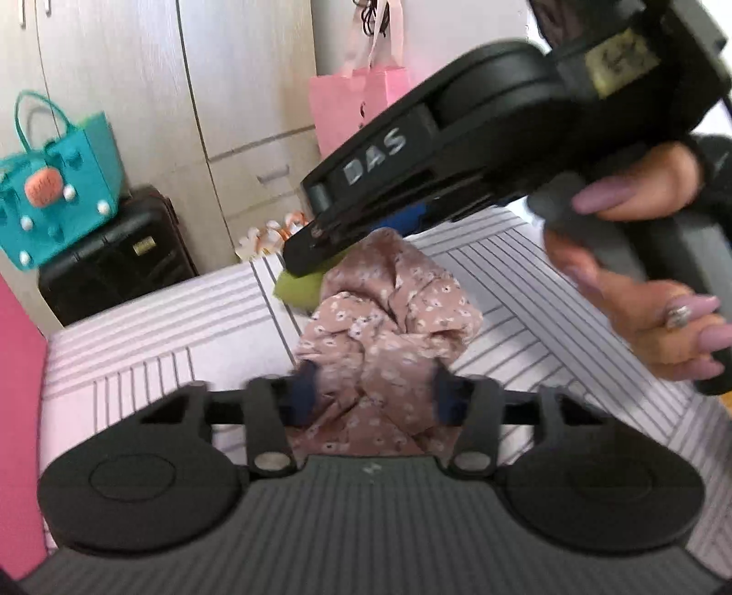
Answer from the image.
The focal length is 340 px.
The 3D distance between the point at 543,340 and the dusty-pink floral fabric garment at pixel 389,321 comes to 104 millimetres.
Comparing how far the dusty-pink floral fabric garment at pixel 389,321 and the point at 543,340 are from the camera, the farther is the point at 543,340.
Measured point to point, the point at 190,28 and the point at 278,12 are 232 millimetres apart.
